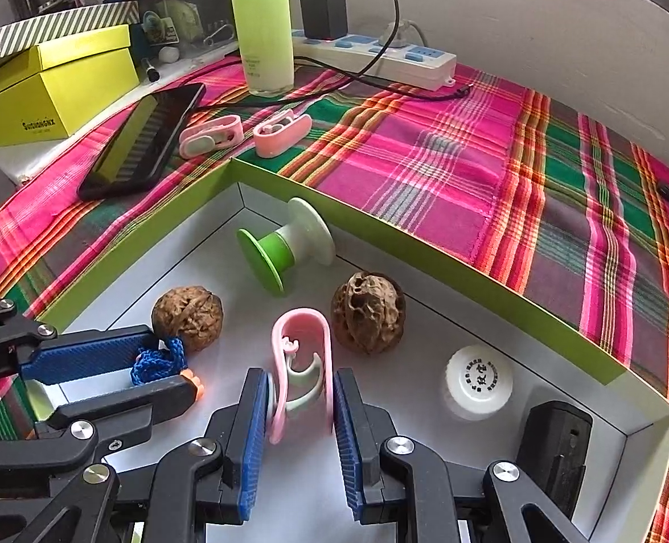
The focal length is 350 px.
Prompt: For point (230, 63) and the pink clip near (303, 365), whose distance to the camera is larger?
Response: Point (230, 63)

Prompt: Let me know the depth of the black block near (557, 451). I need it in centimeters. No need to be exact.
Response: 9 centimeters

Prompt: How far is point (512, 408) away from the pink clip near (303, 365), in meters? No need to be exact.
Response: 0.09 meters

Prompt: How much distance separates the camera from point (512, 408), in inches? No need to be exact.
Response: 5 inches

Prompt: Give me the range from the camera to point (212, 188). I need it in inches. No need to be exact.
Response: 7 inches

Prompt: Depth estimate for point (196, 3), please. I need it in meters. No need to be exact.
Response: 0.38 meters

